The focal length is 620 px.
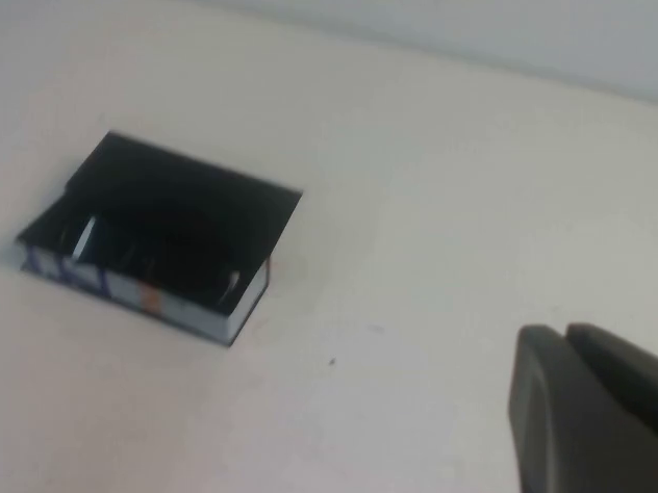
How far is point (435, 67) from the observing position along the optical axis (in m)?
0.799

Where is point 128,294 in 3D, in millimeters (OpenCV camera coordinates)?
(-144, 35, 449)

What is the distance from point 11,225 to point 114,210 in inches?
3.97

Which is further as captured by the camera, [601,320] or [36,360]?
[601,320]

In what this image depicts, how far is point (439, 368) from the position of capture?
458 millimetres

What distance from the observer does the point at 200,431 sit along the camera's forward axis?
401mm

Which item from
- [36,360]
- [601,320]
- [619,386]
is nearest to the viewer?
[619,386]

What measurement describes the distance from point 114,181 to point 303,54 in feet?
1.189

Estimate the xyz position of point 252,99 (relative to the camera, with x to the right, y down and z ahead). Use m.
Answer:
(-0.084, -0.163, 0.692)

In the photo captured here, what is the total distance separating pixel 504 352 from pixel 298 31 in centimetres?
52.7

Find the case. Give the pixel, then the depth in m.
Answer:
(194, 199), 0.495 m

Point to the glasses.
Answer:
[92, 238]

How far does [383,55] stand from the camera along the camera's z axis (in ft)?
2.633

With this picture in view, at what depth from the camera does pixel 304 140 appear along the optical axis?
2.125 feet

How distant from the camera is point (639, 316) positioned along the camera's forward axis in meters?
0.522

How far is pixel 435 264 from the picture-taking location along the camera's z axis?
1.768 feet

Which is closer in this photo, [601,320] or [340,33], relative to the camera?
[601,320]

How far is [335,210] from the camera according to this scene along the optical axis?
1.888 ft

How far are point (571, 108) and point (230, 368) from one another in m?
0.543
